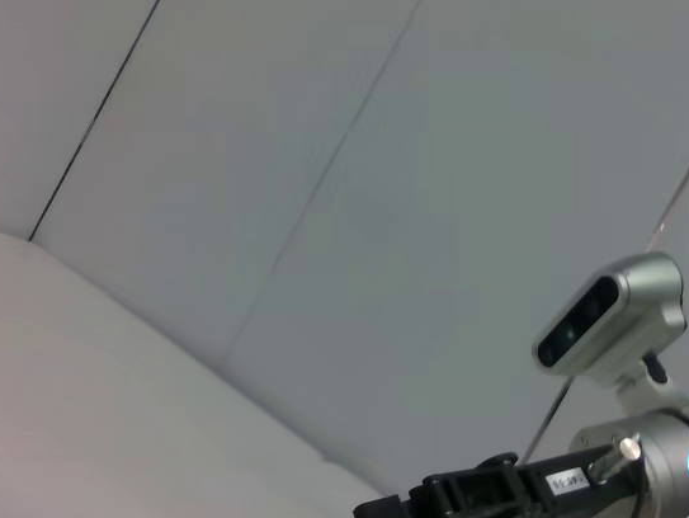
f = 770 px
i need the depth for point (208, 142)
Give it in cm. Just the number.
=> 108.3
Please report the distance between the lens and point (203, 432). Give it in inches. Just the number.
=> 28.8
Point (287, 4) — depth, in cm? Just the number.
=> 107.2
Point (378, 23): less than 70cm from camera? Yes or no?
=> No
